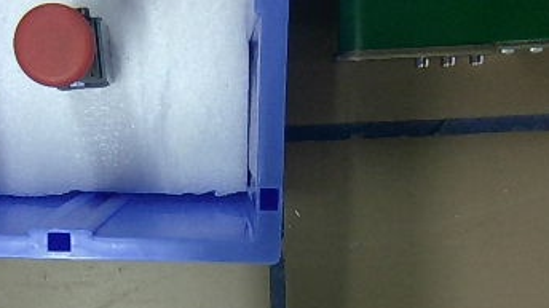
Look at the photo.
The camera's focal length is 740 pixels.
### Jaw opening for the red button (inches)?
Around 1.5 inches across.

